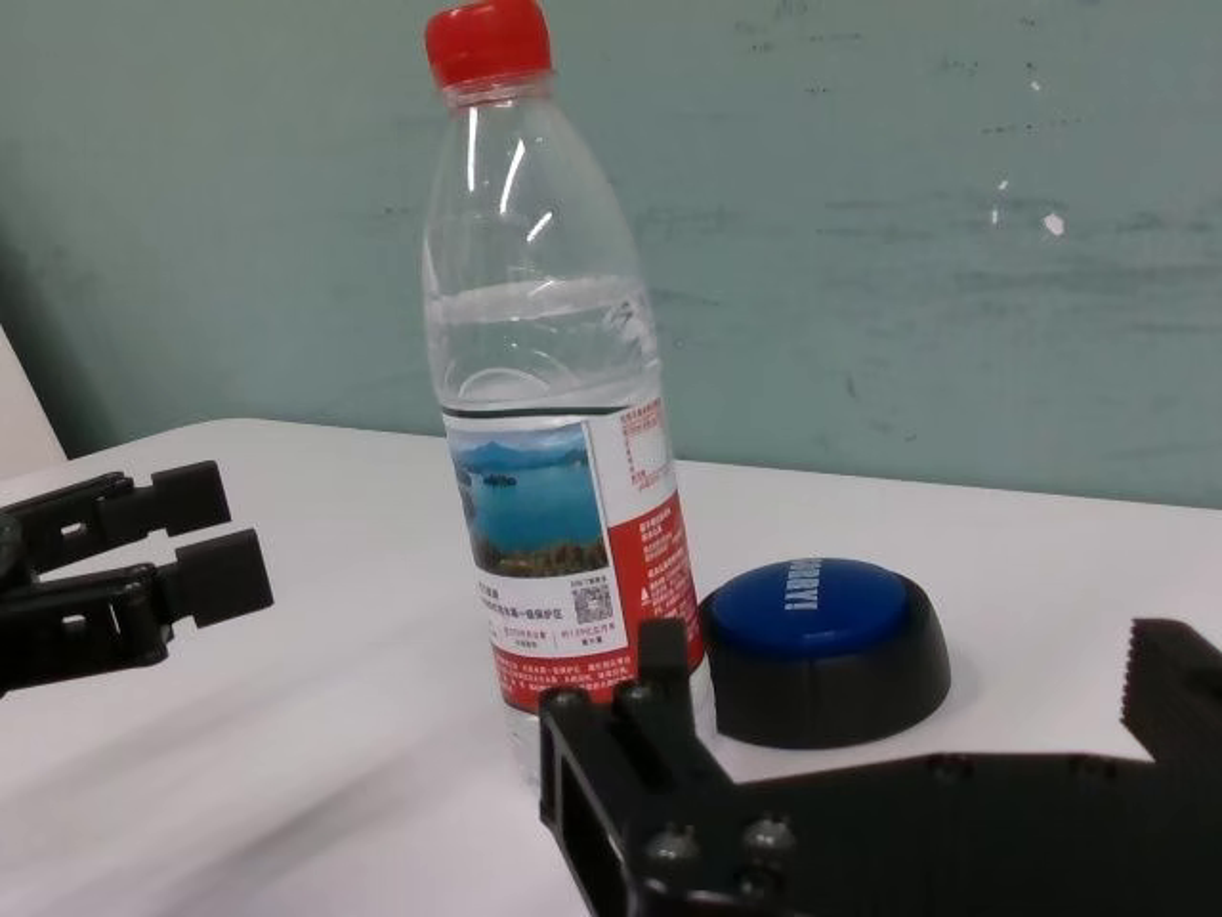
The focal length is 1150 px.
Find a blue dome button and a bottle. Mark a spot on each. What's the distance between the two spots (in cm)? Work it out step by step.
Blue dome button: pixel (795, 610), depth: about 36.8 cm
Bottle: pixel (545, 363), depth: about 29.8 cm
Difference in the image plane: about 10.4 cm
Depth difference = 36.8 - 29.8 = 7.0 cm
Distance = sqrt(difference in the image plane^2 + depth difference^2) = sqrt(10.4^2 + 7.0^2) = 12.5 cm
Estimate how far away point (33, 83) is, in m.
1.032
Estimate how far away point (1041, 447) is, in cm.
54.2
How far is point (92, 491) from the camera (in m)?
0.330
